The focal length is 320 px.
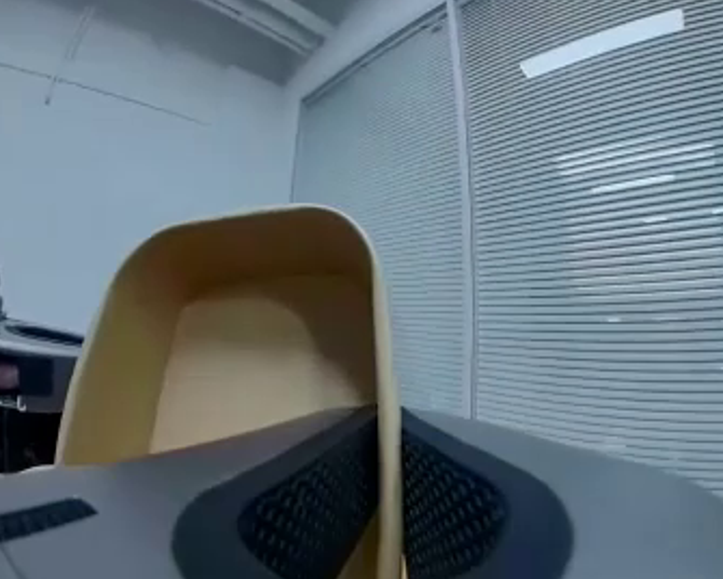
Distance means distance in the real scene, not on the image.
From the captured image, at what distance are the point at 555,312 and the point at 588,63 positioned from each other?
66.5cm

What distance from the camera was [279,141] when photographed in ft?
5.705

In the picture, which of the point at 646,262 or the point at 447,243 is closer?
the point at 646,262

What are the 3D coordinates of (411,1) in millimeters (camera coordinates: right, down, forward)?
(188, -1209, 1043)

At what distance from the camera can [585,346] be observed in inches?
25.79

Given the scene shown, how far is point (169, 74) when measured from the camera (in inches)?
53.26

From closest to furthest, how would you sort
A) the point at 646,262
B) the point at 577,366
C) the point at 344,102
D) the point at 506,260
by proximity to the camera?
the point at 646,262
the point at 577,366
the point at 506,260
the point at 344,102

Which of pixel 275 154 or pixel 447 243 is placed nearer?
pixel 447 243

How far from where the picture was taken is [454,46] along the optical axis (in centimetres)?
90.9

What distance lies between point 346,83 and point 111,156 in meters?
1.158

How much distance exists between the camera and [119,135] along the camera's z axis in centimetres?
124.5

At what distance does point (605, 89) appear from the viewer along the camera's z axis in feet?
1.916

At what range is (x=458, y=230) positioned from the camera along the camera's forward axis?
0.917 metres

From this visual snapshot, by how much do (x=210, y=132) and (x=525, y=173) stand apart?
1.527 m

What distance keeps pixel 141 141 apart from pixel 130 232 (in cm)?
43.8

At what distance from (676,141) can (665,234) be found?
21.6cm

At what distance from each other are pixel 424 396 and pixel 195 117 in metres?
1.663

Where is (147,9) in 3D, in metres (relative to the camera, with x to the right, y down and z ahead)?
(-1.224, -1.458, 1.231)

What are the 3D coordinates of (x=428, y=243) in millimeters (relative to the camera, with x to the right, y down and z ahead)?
(209, -143, 997)

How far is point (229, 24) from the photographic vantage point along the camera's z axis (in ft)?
4.999

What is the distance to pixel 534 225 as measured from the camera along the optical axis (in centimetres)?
75.0

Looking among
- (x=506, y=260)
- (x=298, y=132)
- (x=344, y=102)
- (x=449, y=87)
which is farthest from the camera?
(x=298, y=132)

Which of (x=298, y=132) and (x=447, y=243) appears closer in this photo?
(x=447, y=243)
